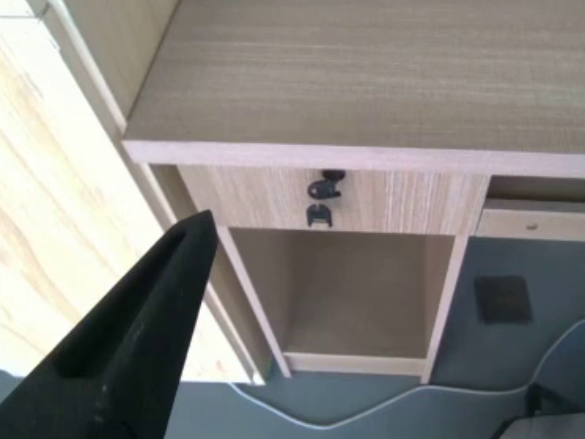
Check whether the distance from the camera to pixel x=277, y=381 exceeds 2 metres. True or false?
false
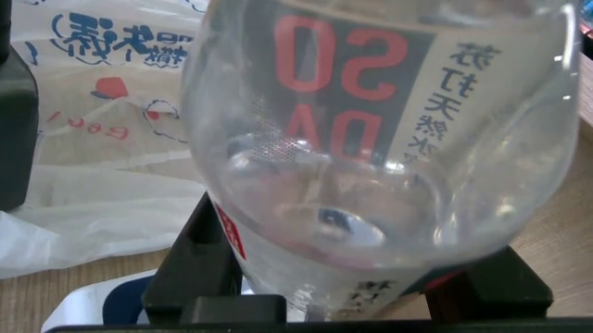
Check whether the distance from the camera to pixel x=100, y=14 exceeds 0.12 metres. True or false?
true
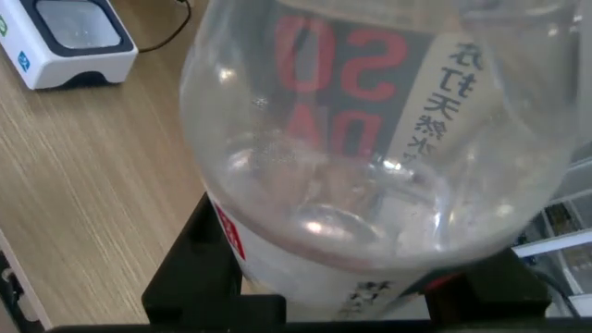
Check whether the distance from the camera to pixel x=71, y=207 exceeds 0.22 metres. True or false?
true
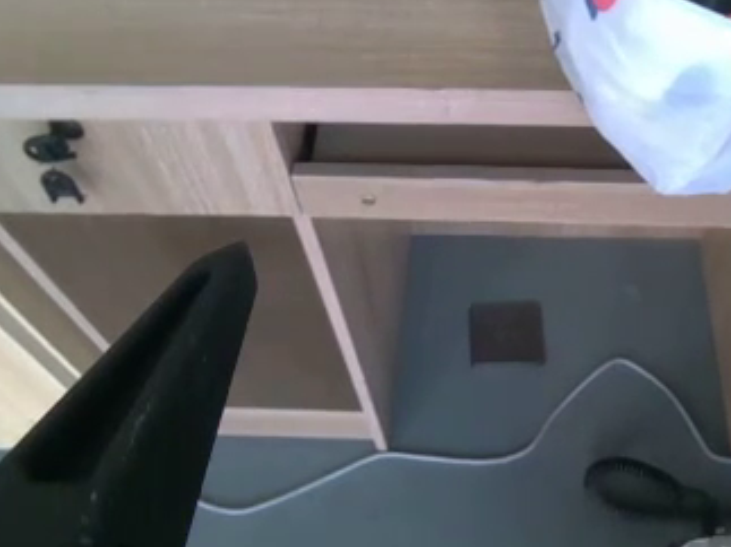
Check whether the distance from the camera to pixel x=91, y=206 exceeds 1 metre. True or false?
false
